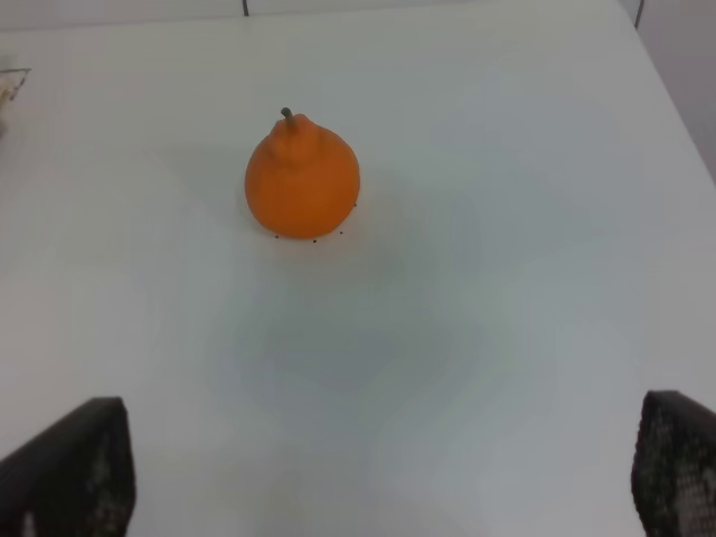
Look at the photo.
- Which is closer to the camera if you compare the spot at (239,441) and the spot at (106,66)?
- The spot at (239,441)
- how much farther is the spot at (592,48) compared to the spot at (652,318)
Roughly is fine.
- 210mm
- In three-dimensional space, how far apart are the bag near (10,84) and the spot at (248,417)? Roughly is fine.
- 435mm
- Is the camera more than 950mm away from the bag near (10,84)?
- No
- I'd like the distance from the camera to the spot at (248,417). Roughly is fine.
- 408mm
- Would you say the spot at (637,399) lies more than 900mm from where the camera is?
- No
